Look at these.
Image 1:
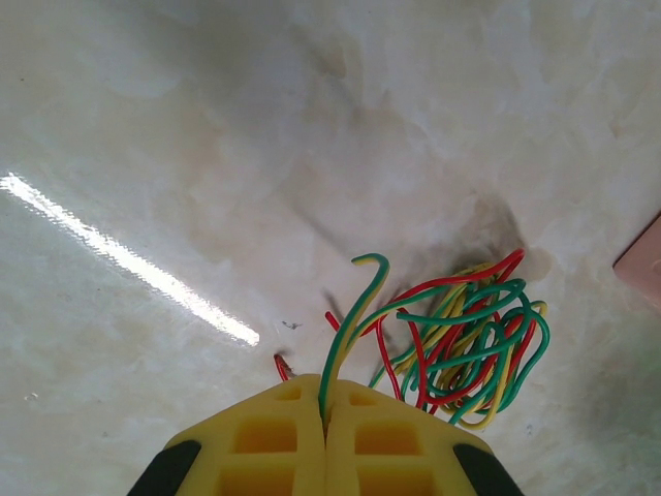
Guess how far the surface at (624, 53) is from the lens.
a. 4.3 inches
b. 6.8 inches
b.
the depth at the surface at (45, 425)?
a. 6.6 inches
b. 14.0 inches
a.
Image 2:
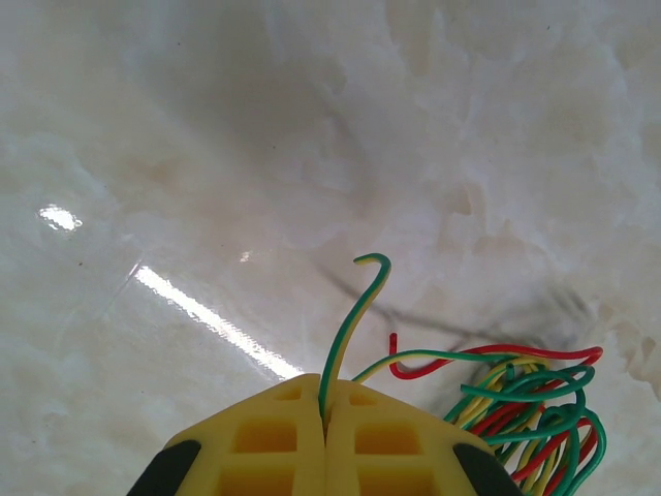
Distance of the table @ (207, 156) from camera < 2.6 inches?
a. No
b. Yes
a.
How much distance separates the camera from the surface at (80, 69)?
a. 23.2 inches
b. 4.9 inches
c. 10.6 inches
b.
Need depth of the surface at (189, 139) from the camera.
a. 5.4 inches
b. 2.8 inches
a.
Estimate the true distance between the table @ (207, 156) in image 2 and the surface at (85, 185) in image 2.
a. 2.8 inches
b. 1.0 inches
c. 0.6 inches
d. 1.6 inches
d.
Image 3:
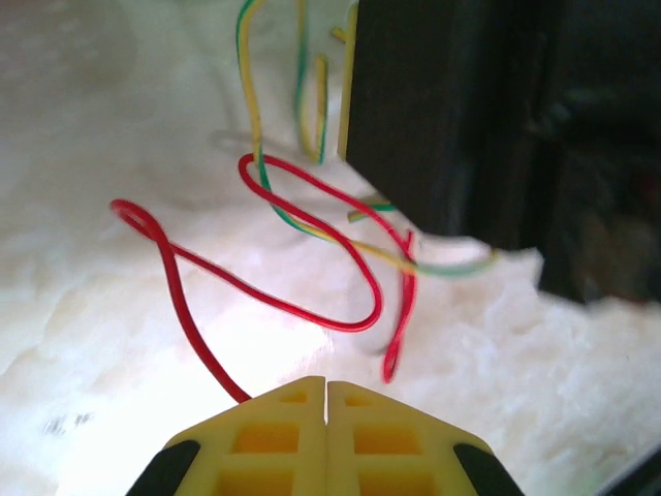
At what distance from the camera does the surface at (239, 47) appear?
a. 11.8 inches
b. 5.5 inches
b.
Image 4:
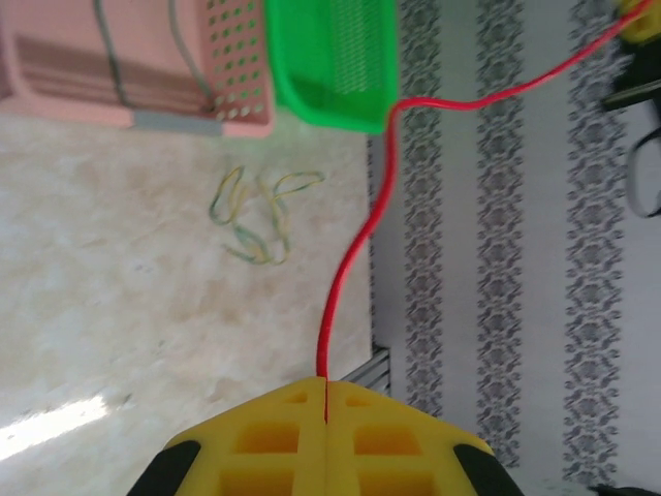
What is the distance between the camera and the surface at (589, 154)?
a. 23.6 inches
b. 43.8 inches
a.
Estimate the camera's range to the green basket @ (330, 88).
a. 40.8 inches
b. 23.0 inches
b.
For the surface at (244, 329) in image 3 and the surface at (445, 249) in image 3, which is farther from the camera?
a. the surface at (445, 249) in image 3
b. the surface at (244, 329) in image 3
a.
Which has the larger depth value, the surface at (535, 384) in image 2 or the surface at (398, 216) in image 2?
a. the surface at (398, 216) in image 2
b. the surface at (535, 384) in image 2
b.
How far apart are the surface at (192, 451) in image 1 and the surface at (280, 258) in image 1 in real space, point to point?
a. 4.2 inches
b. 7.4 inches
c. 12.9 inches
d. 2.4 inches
a.
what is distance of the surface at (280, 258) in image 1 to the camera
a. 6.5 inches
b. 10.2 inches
a.
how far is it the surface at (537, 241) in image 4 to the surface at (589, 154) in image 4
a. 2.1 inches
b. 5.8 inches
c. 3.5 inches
b.
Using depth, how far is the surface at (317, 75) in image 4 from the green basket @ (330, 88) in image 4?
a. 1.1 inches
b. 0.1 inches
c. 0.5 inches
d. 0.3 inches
a.
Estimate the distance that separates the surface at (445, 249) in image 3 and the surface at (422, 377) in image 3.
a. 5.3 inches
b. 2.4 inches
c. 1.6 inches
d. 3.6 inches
b.
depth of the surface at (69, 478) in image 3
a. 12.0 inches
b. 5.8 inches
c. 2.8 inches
b.
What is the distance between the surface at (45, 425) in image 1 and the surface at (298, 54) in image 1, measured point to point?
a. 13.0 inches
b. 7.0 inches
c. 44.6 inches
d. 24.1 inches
b.
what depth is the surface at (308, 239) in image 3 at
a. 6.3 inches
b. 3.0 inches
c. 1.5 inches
a.
